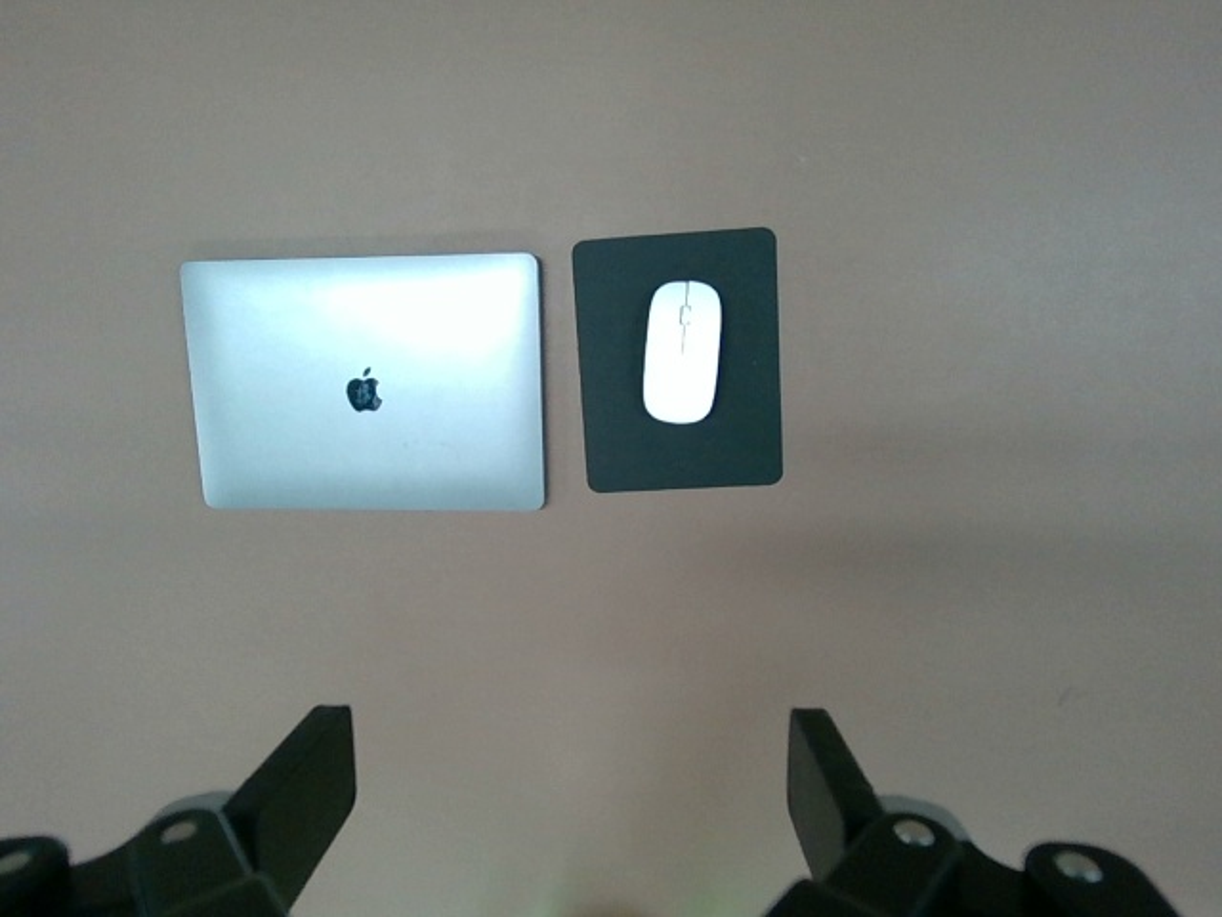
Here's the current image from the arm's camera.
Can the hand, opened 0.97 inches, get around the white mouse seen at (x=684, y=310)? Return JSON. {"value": false}
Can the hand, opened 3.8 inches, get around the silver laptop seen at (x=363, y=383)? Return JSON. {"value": false}
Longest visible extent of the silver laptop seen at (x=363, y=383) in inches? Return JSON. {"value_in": 11.9}
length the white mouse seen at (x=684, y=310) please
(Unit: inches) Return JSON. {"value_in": 4.4}
